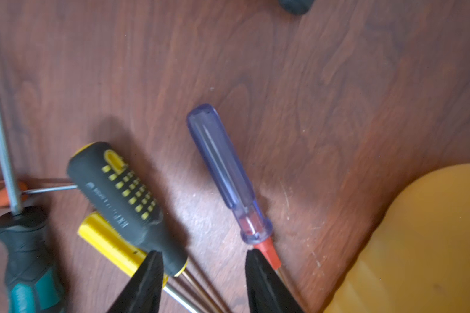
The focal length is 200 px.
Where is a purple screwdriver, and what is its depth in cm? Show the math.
Pixel: (223, 161)
Edges: (196, 107), (275, 269)
Size in pixels = √((275 − 196)² + (269 − 107)²) = 180 px
True size ≈ 10.8 cm
Distance = focal length × true size / size in pixels = 200 × 10.8 / 180 = 12.0 cm
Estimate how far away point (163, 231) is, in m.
0.124
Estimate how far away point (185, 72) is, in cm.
11.9
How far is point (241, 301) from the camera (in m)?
0.150
